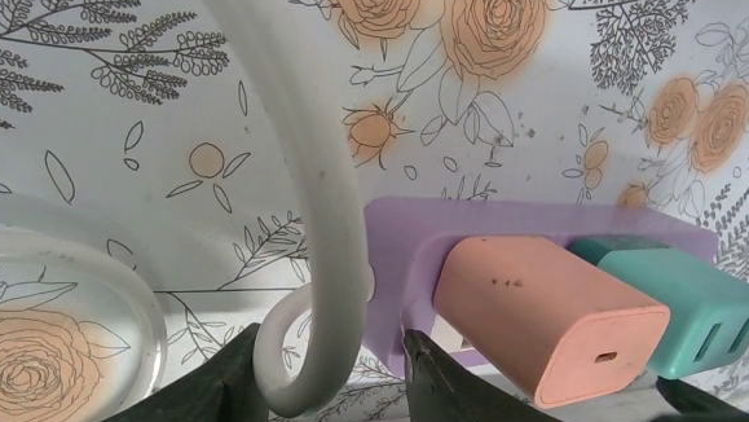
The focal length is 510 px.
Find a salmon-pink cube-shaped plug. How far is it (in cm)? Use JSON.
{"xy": [572, 333], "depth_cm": 10.9}
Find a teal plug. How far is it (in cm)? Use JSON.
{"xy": [706, 335], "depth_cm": 13.9}
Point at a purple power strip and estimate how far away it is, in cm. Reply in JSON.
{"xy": [413, 233], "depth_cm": 14.0}
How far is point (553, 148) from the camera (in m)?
0.186
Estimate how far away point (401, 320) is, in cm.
14.5
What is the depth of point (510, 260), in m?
0.129
